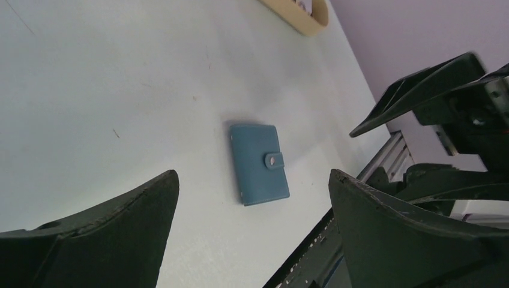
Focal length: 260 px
| the tan tray at (308, 24) depth along approach from the fingertips | 41.6 cm. |
| sideways alignment to the tan tray at (308, 24) | 10.5 cm to the right. |
